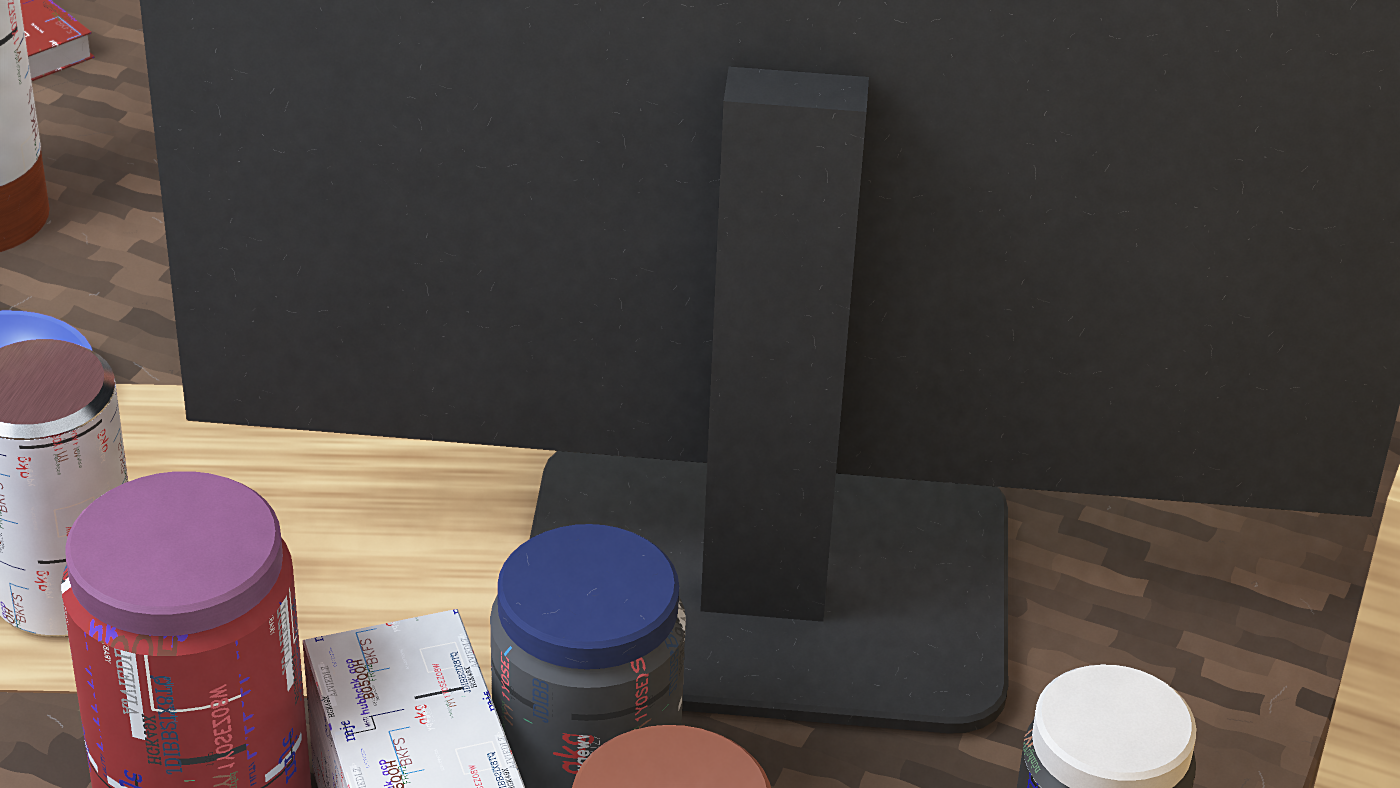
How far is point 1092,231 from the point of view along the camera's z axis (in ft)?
3.619

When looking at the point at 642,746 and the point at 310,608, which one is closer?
the point at 642,746

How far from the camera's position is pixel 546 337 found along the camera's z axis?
1162mm

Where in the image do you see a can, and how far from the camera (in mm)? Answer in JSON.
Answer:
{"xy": [50, 469], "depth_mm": 1141}

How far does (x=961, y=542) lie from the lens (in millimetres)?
1259

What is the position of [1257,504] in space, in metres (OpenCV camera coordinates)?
(0.242, 0.048, 1.185)

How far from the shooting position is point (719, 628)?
121.0 cm

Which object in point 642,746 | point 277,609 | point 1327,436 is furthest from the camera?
point 1327,436

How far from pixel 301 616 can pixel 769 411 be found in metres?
0.241

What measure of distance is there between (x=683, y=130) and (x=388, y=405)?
0.654ft

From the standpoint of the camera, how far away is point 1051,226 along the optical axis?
1.103m

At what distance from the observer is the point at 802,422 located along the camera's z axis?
1144mm

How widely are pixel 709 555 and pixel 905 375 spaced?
0.396 feet

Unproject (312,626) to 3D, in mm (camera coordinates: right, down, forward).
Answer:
(-173, 104, 1217)

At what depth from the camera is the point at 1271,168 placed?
1077 mm

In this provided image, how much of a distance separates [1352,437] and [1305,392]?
3.2 cm

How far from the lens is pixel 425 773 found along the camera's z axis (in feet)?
3.433
